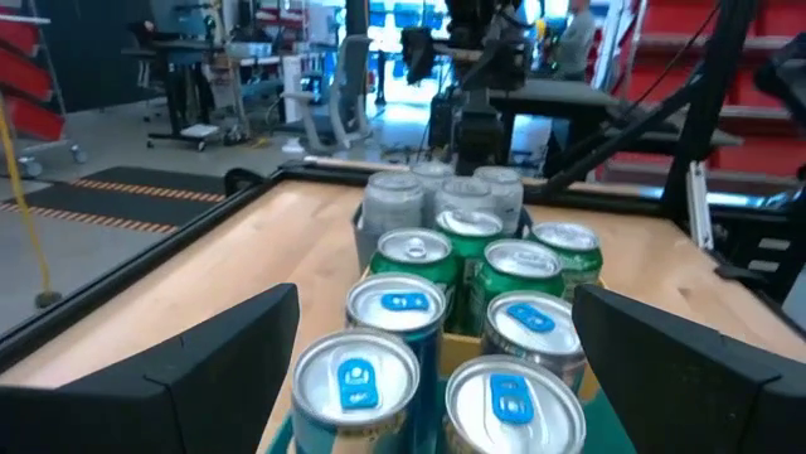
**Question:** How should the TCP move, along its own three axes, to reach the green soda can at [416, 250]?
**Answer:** left by 4 mm; down by 62 mm; forward by 185 mm

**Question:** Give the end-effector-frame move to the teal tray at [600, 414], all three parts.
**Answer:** right by 117 mm; down by 148 mm; forward by 113 mm

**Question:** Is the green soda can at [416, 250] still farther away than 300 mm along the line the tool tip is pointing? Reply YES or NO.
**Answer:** NO

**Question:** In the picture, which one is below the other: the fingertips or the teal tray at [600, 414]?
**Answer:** the teal tray at [600, 414]

